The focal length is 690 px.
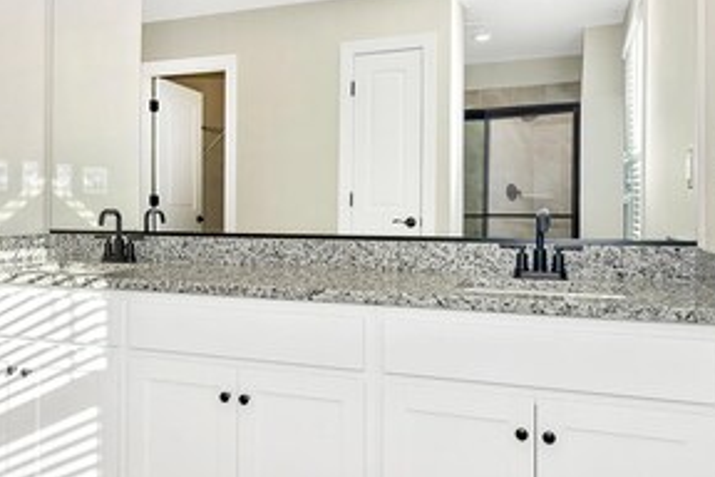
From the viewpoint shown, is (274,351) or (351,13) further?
(351,13)

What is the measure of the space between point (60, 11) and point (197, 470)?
196 cm

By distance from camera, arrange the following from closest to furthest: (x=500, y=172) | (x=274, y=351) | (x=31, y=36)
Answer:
(x=274, y=351) → (x=500, y=172) → (x=31, y=36)

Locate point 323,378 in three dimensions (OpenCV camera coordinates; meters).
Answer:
(-0.10, 0.37, 1.86)

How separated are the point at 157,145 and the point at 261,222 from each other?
1.83ft

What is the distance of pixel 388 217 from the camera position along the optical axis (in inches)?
93.4

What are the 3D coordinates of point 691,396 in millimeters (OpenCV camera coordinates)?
(729, 342, 1592)

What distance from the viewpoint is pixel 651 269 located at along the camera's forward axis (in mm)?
2090

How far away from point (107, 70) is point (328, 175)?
3.53 ft

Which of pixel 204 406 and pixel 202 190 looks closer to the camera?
pixel 204 406

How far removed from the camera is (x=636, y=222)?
7.00 feet

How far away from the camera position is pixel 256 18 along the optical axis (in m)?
2.51

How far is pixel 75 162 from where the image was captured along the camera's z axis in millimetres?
2832

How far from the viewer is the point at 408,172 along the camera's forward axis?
2359mm

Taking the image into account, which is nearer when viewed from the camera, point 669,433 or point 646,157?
point 669,433

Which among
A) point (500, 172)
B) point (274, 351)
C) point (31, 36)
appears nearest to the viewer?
point (274, 351)

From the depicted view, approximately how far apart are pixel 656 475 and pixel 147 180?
6.60 feet

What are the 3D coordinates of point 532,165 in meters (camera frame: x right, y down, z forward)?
(0.55, -0.24, 2.23)

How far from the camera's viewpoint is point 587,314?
1629 millimetres

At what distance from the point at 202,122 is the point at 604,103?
4.71ft

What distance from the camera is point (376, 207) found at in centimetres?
238

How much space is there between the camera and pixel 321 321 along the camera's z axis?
1.86 meters

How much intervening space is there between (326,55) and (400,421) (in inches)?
52.1
